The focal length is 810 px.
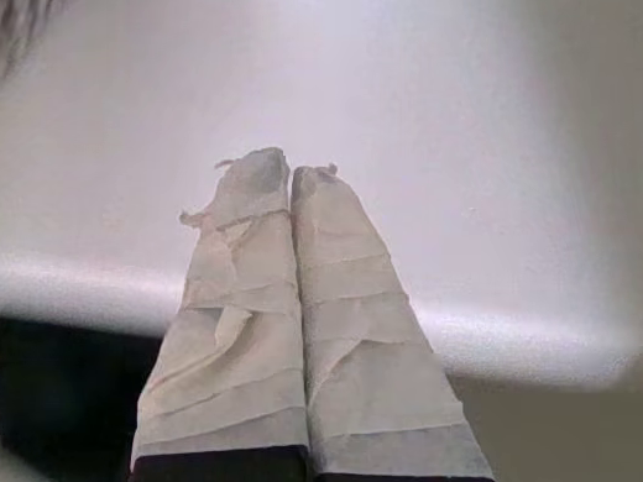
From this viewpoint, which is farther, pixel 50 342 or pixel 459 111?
pixel 50 342

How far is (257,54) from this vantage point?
0.463m

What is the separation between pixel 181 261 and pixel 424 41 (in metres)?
0.247

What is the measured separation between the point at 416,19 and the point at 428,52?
0.036 meters

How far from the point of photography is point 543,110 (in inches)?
19.09

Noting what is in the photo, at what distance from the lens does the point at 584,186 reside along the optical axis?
443 mm

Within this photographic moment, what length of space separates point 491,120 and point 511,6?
0.133 m

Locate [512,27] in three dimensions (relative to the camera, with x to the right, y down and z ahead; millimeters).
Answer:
(123, -139, 540)

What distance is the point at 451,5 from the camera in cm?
54.6

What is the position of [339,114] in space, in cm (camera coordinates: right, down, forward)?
(0.9, -7.0, 44.6)

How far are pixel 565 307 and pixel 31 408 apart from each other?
51.7 centimetres

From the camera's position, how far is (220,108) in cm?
42.6

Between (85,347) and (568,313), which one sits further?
(85,347)

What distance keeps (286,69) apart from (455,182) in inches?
4.60

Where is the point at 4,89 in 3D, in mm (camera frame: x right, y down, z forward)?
(-166, -80, 401)

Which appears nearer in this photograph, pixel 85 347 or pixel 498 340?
pixel 498 340

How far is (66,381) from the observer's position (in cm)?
71.2

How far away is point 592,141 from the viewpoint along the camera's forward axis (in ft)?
1.551

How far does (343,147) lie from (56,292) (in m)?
0.173

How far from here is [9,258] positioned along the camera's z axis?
33.2 centimetres

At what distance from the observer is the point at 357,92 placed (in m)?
0.462
